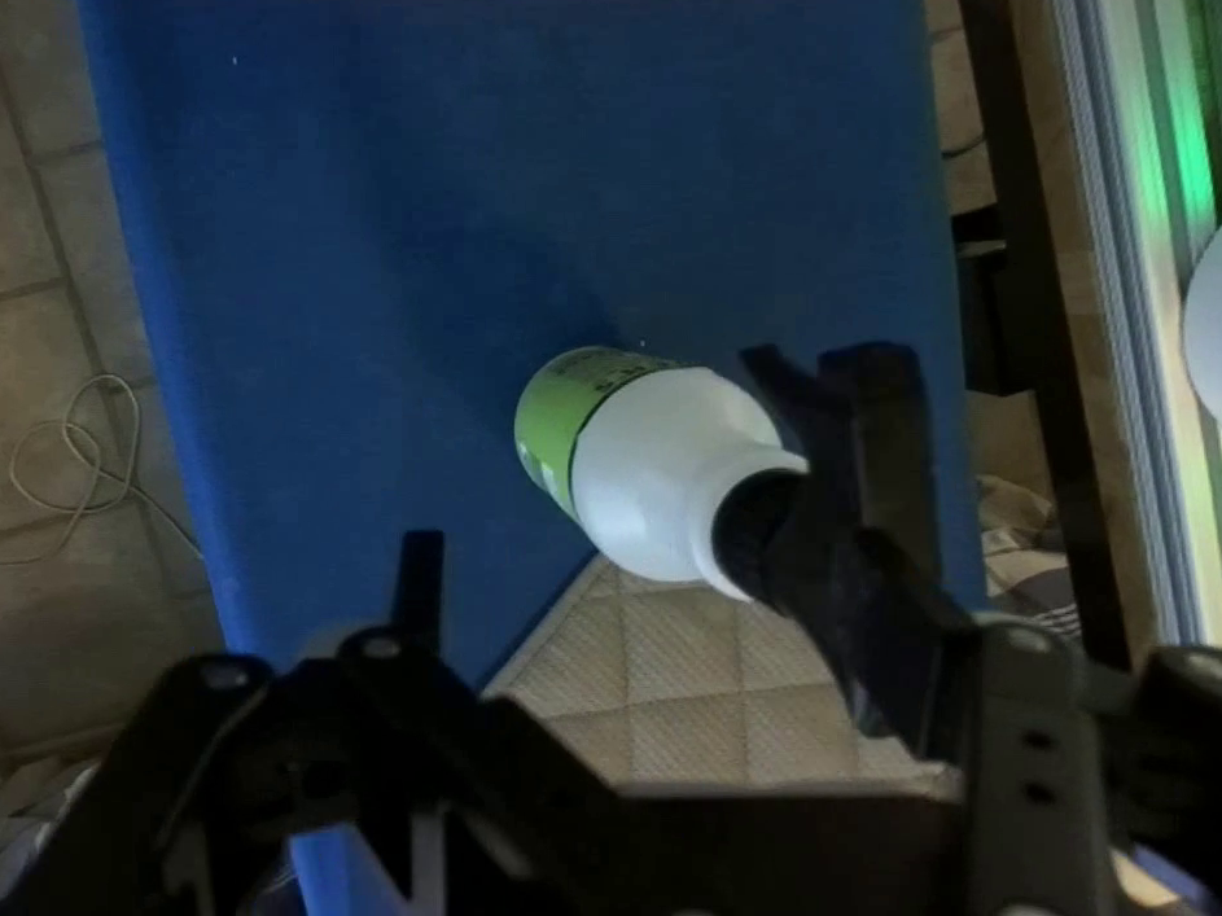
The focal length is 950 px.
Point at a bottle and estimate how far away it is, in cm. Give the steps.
Pixel: (645, 434)
Edge pixels: (609, 556), (692, 366)
Size in the image = √((692 - 609)² + (556 - 366)²) = 207 px
True size ≈ 6.4 cm
Distance = focal length × true size / size in the image = 950 × 6.4 / 207 = 29.4 cm
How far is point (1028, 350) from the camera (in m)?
0.601
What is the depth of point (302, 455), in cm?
40.7
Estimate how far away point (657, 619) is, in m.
0.426
